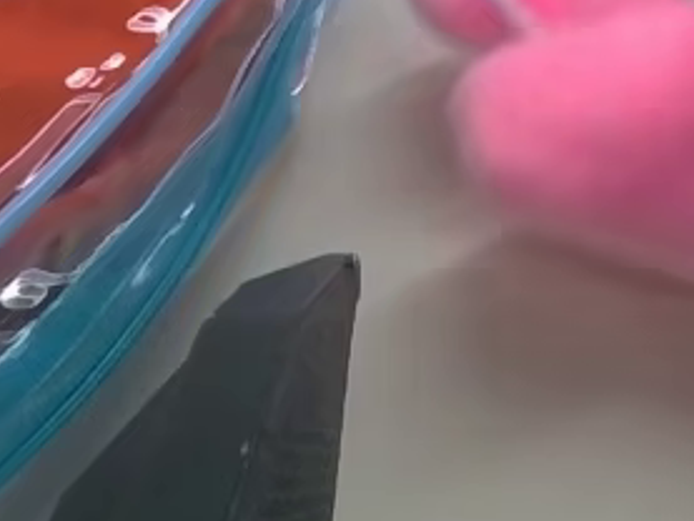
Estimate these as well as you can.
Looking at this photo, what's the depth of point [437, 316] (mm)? 182 millimeters
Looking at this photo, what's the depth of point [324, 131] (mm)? 202 millimeters
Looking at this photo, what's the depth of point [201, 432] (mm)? 70 millimeters
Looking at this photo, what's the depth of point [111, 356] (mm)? 165 millimeters
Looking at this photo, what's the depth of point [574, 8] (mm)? 166 millimeters
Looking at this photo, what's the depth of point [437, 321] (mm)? 181 millimeters
